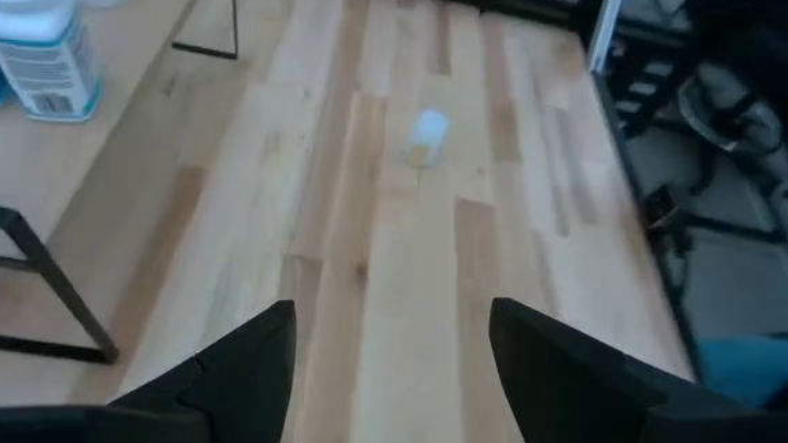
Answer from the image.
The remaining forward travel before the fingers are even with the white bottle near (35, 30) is 14.9 centimeters.
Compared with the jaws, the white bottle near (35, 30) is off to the left.
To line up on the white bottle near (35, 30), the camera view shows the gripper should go up.
